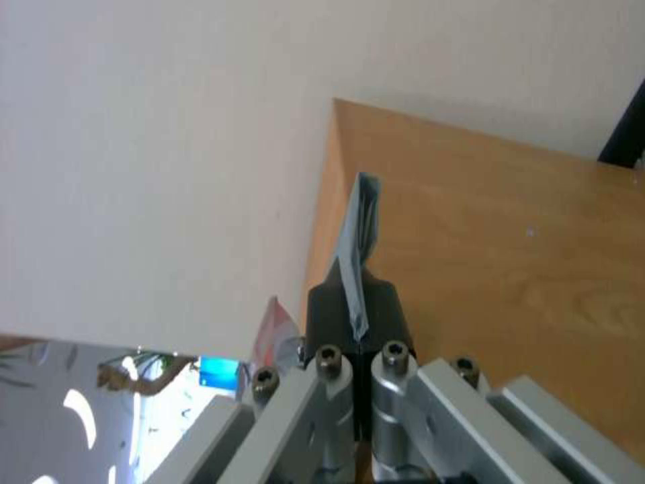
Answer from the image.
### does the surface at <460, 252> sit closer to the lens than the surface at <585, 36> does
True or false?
true

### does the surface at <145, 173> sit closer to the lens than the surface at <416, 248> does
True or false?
false

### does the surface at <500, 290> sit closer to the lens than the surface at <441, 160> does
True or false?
true

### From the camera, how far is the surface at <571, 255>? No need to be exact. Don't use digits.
two hundred fifty-one millimetres

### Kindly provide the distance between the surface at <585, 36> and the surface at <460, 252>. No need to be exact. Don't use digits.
three hundred fifty-six millimetres

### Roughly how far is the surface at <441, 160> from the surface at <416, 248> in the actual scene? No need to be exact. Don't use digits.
one hundred twenty-two millimetres

